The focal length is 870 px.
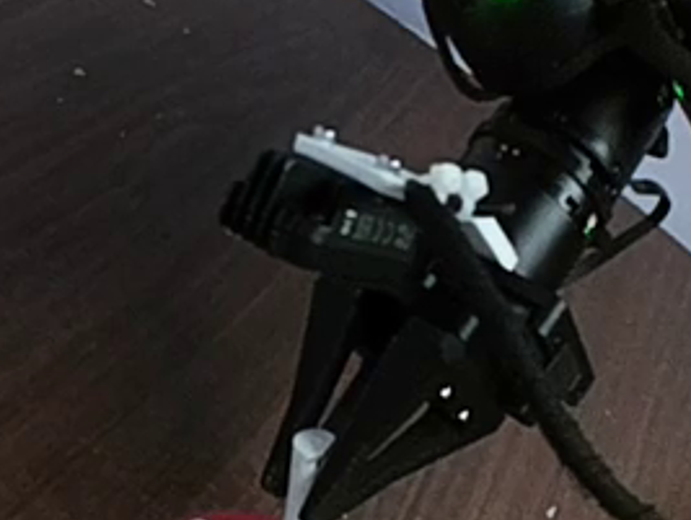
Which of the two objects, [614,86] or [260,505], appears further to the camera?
[260,505]

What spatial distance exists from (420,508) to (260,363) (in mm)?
102

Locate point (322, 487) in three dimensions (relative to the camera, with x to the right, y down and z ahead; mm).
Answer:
(-7, 75, 282)

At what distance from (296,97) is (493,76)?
31.0 cm

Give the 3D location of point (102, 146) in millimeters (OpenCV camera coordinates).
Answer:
(-131, -62, 455)

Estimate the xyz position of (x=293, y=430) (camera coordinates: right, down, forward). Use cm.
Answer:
(-1.7, 5.7, 29.0)

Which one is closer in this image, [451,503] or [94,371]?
[94,371]

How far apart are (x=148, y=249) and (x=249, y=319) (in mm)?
61

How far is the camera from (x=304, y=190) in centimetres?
21.8

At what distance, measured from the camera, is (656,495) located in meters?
0.485

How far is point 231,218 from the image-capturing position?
22.7 cm

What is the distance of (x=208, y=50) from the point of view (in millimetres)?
569

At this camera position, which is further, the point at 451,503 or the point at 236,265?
the point at 236,265

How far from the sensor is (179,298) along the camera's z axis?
409 mm

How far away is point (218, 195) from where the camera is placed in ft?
1.555

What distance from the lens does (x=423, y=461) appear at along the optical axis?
0.297m

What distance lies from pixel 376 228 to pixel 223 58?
1.233ft

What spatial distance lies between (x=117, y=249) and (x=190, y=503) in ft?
0.445

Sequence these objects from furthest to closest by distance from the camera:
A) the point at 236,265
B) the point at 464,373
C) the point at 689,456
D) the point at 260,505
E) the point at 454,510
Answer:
the point at 689,456, the point at 236,265, the point at 454,510, the point at 260,505, the point at 464,373

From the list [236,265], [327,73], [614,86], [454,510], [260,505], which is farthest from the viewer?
[327,73]

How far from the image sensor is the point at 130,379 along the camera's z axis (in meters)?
0.365

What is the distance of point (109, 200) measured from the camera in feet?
1.412

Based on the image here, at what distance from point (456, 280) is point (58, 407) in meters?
0.175
